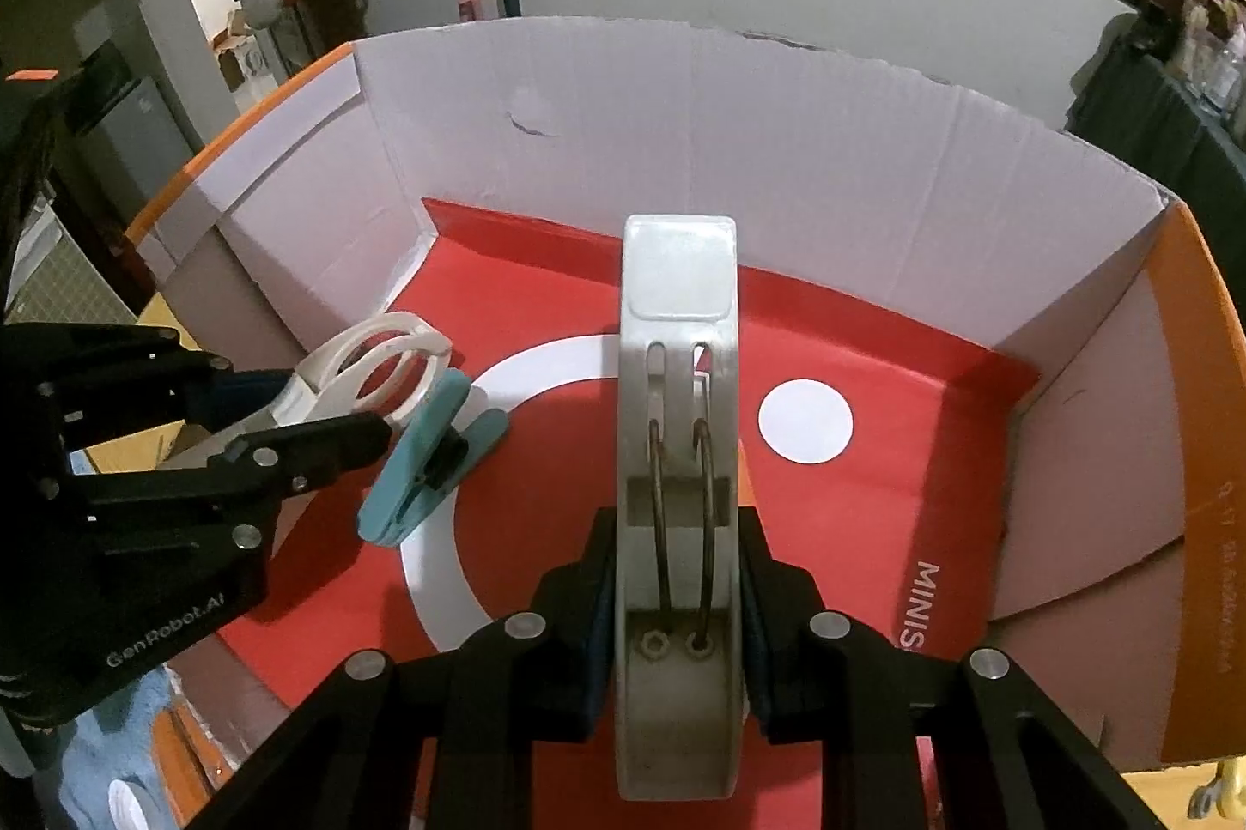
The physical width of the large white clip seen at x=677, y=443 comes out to 23 millimeters.
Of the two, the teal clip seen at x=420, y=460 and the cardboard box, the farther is the teal clip.
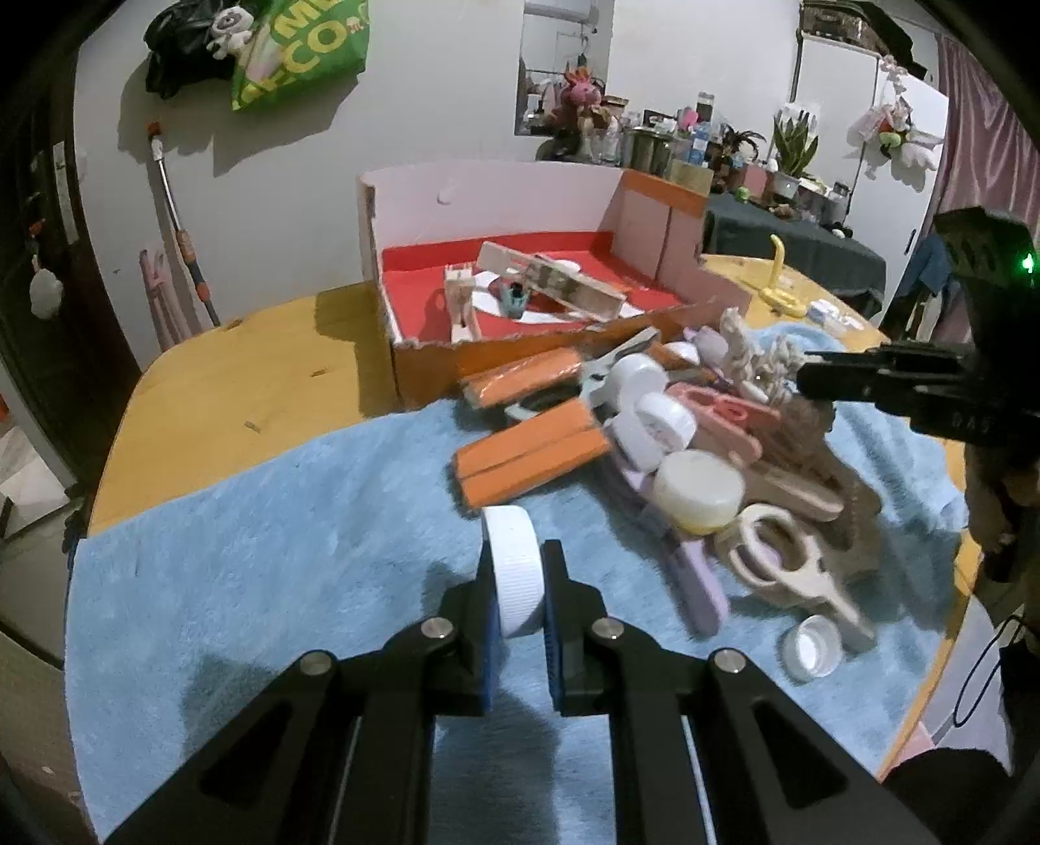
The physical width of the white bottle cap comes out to 13 millimeters.
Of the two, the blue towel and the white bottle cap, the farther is the blue towel.
